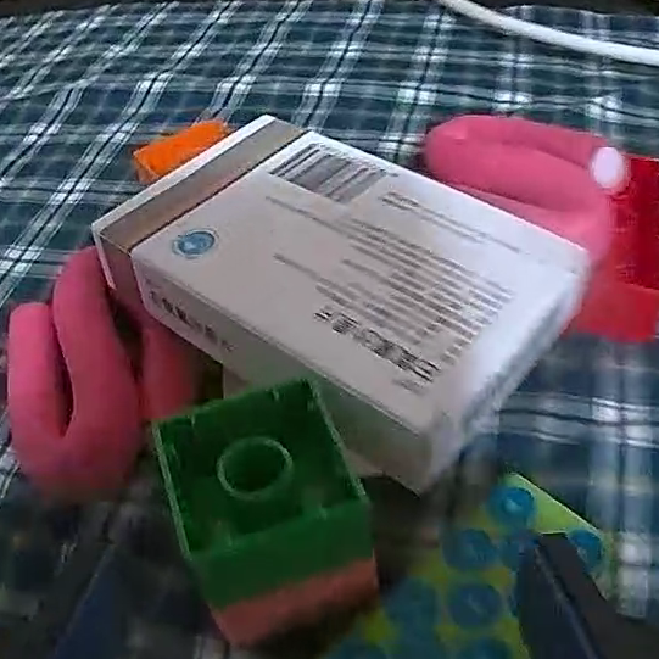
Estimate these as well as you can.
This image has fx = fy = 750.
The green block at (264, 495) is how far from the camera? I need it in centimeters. About 12.4 centimeters
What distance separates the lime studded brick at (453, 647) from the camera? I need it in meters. About 0.129 meters
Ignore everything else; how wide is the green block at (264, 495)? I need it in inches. About 1.2 inches
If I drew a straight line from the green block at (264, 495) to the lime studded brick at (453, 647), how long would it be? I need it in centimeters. About 4.5 centimeters
